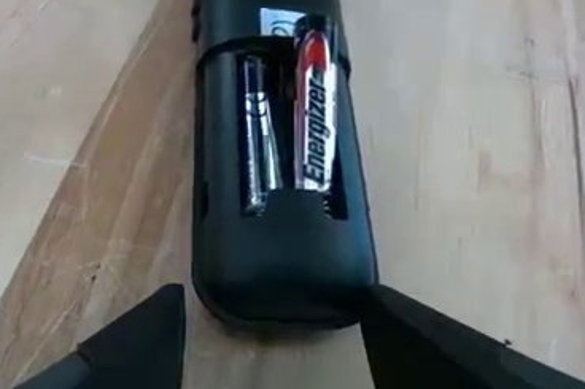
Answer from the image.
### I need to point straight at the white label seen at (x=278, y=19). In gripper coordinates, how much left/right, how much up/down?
right: 0.2cm; up: 5.9cm

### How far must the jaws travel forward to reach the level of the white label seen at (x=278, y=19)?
4.2cm

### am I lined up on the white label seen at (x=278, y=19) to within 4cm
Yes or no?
no

